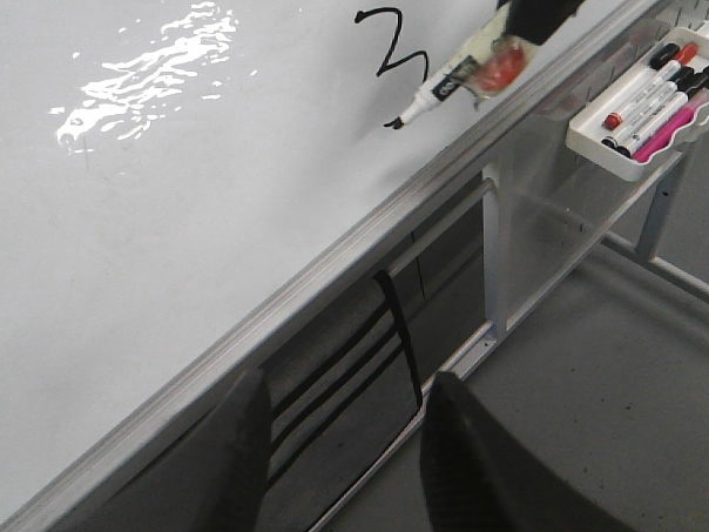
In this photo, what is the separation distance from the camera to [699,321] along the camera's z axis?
45.99 inches

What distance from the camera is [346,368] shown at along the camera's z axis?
505mm

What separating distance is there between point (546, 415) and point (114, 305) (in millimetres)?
980

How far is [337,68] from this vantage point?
345 millimetres

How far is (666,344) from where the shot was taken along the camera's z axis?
1153 millimetres

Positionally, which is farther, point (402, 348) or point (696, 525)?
point (696, 525)

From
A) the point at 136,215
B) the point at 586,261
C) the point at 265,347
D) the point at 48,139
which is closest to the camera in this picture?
the point at 48,139

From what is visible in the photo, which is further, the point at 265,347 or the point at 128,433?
the point at 265,347

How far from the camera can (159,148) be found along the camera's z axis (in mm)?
305

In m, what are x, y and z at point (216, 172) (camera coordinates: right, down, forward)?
(-0.077, -0.052, 0.321)

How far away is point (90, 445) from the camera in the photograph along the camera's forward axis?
31.4 centimetres

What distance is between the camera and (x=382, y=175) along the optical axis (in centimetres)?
37.2

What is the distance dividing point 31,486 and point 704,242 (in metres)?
1.33

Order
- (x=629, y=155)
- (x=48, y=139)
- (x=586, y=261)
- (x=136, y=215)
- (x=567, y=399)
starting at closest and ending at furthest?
(x=48, y=139) < (x=136, y=215) < (x=629, y=155) < (x=567, y=399) < (x=586, y=261)

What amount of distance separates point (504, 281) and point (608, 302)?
0.66m

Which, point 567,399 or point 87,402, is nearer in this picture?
point 87,402

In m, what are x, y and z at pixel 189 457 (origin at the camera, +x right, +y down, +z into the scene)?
(-0.022, 0.026, 0.080)

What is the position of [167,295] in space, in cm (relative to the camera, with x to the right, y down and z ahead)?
(-10.3, 1.6, 31.9)

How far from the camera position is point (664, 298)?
1207mm

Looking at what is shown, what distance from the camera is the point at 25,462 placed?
0.30 meters

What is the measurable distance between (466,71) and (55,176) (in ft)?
0.69

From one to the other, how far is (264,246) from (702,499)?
3.221ft
